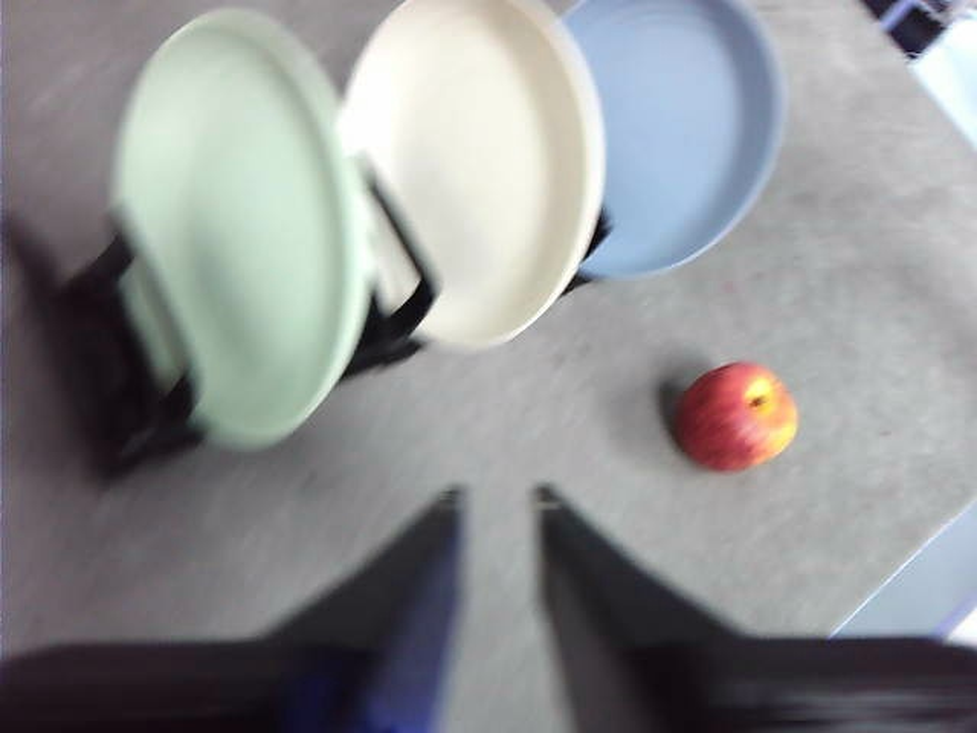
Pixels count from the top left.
<question>Would the apple at [738, 416] go between two walls 40 mm apart? Reply YES or NO.</question>
<answer>NO.</answer>
<question>How far are the green plate at [245, 229] and the apple at [738, 416] from each other?</question>
<answer>321 mm.</answer>
<question>Which one is more distant from the lens: the apple at [738, 416] or the green plate at [245, 229]?</question>
<answer>The apple.</answer>
